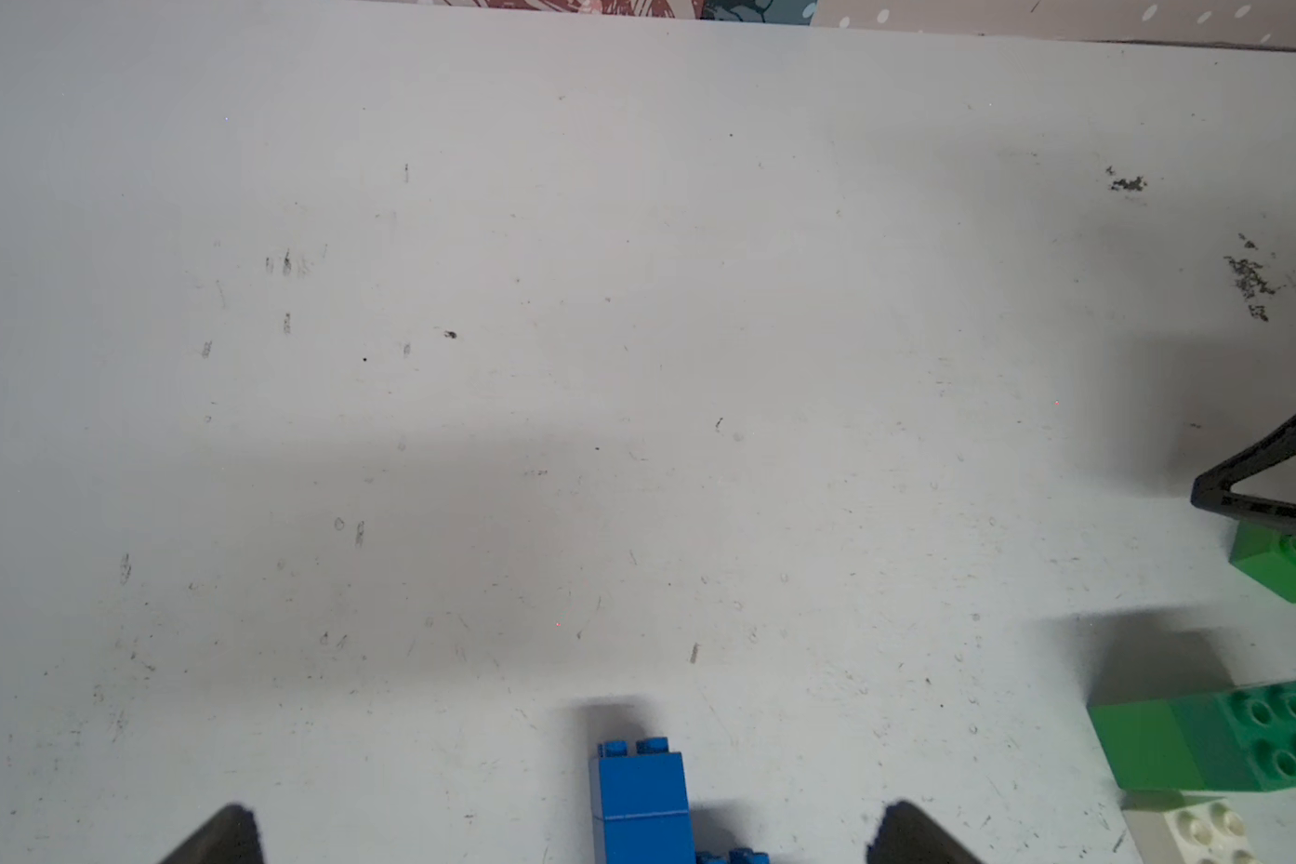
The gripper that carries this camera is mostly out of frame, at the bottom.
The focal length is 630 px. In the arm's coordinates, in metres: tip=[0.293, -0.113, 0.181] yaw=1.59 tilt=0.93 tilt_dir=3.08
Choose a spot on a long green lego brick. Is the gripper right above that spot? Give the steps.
Long green lego brick: at (1259, 735)
Going straight down, the gripper lands at: (519, 814)
Error right in the image: about 0.264 m
Error up in the image: about 0.023 m
Image right, in the arm's axes = (cos(yaw), sin(yaw)) = (cos(1.59), sin(1.59)) = (-0.019, 1.000)
Image up, in the arm's axes = (-sin(yaw), cos(yaw)) = (-1.000, -0.019)
Move = error right * image right + error up * image up = 0.264 * (-0.019, 1.000) + 0.023 * (-1.000, -0.019) = (-0.028, 0.264) m
Target = tip + move = (0.293, -0.113) + (-0.028, 0.264) = (0.265, 0.151) m
Length of the move = sqrt((-0.028)^2 + 0.264^2) = 0.265 m
Lined up (within 0.02 m)? 0.265 >= 0.02, so no
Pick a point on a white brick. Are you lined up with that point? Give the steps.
White brick: at (1196, 844)
Going straight down, the gripper lands at: (519, 814)
Error right in the image: about 0.264 m
Error up in the image: about -0.011 m
Image right, in the arm's axes = (cos(yaw), sin(yaw)) = (cos(1.59), sin(1.59)) = (-0.019, 1.000)
Image up, in the arm's axes = (-sin(yaw), cos(yaw)) = (-1.000, -0.019)
Move = error right * image right + error up * image up = 0.264 * (-0.019, 1.000) + (-0.011) * (-1.000, -0.019) = (0.006, 0.264) m
Target = tip + move = (0.293, -0.113) + (0.006, 0.264) = (0.299, 0.151) m
Length of the move = sqrt(0.006^2 + 0.264^2) = 0.264 m
Lined up (within 0.02 m)? 0.264 >= 0.02, so no
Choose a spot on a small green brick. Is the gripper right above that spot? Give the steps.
Small green brick: at (1287, 565)
Going straight down, the gripper lands at: (519, 814)
Error right in the image: about 0.364 m
Error up in the image: about 0.098 m
Image right, in the arm's axes = (cos(yaw), sin(yaw)) = (cos(1.59), sin(1.59)) = (-0.019, 1.000)
Image up, in the arm's axes = (-sin(yaw), cos(yaw)) = (-1.000, -0.019)
Move = error right * image right + error up * image up = 0.364 * (-0.019, 1.000) + 0.098 * (-1.000, -0.019) = (-0.105, 0.362) m
Target = tip + move = (0.293, -0.113) + (-0.105, 0.362) = (0.188, 0.249) m
Length of the move = sqrt((-0.105)^2 + 0.362^2) = 0.377 m
Lined up (within 0.02 m)? 0.377 >= 0.02, so no
